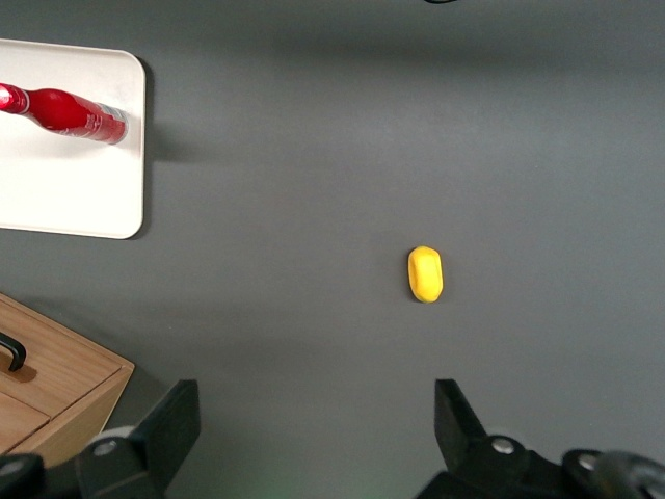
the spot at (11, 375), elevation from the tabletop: 0.139 m
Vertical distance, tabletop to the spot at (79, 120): 0.100 m
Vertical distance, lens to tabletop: 0.596 m
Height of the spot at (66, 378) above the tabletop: 0.098 m
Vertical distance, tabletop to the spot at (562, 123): 0.000 m
